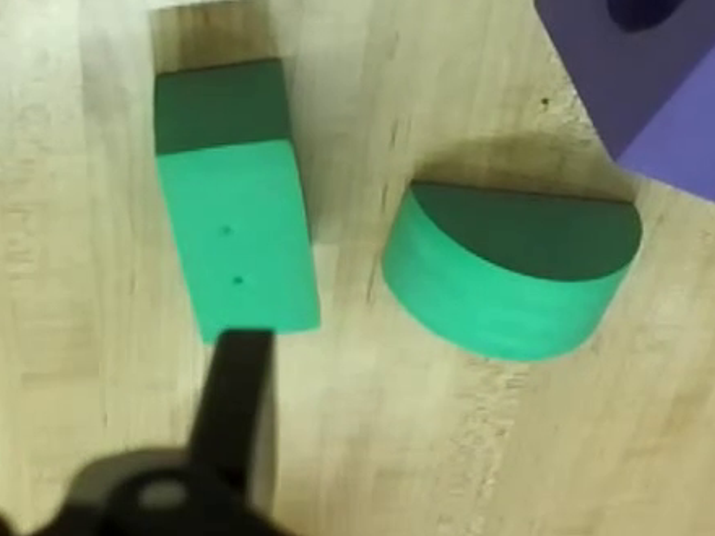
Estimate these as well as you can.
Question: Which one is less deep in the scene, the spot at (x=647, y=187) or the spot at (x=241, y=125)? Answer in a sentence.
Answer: Comparing the spot at (x=647, y=187) with the spot at (x=241, y=125), the nearer to the camera is the spot at (x=241, y=125).

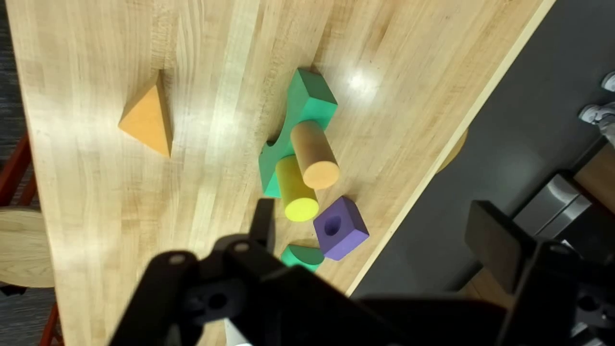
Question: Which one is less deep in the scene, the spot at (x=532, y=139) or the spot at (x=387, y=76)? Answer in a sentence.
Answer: Comparing the spot at (x=532, y=139) with the spot at (x=387, y=76), the nearer to the camera is the spot at (x=387, y=76).

